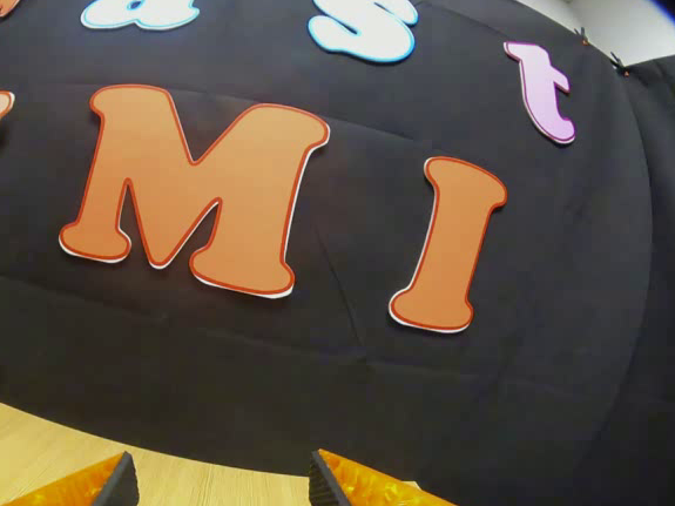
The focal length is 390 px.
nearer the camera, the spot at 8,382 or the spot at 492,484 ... The spot at 8,382
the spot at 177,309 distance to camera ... 49.1 centimeters
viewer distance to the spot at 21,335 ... 43.9 centimeters
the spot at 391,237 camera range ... 54.4 centimeters
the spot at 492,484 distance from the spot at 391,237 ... 65.3 centimeters
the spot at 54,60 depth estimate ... 42.8 centimeters
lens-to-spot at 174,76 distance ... 47.5 centimeters
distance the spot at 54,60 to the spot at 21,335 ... 55.6 centimeters
